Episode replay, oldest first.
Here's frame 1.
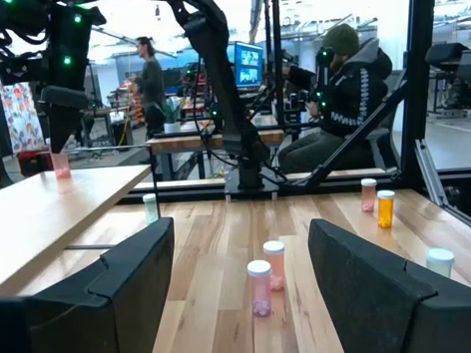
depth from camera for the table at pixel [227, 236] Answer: 58.6 centimetres.
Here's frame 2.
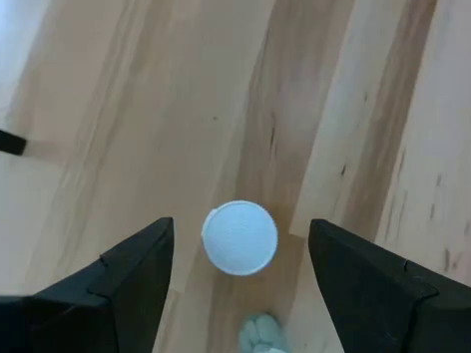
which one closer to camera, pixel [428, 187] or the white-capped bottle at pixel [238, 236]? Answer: The white-capped bottle at pixel [238, 236].
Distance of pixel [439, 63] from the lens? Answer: 18.1 centimetres.
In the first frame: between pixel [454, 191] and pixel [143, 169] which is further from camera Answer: Pixel [454, 191].
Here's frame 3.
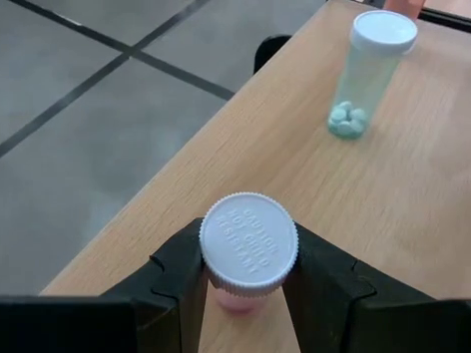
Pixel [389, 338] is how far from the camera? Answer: 5.1 centimetres.
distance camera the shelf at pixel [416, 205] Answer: 15.5 centimetres.
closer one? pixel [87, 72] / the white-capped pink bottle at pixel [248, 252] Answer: The white-capped pink bottle at pixel [248, 252].
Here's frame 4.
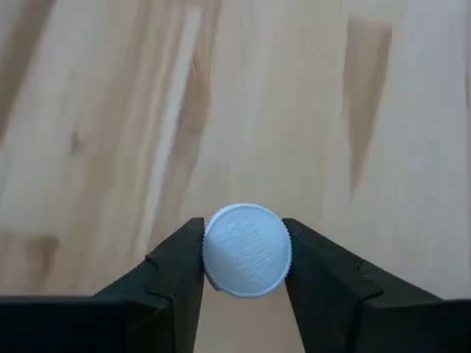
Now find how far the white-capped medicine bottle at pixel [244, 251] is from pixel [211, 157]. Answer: 9.4 centimetres.
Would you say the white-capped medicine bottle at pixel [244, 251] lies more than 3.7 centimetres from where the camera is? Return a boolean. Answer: True
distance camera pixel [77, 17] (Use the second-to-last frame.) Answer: 209.8 centimetres.
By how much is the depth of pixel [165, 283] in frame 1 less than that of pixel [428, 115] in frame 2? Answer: 8.7 centimetres.
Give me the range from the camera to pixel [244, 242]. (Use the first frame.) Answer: 55.6 centimetres.
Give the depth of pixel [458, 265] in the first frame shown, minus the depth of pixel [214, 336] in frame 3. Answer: 32.7 centimetres.
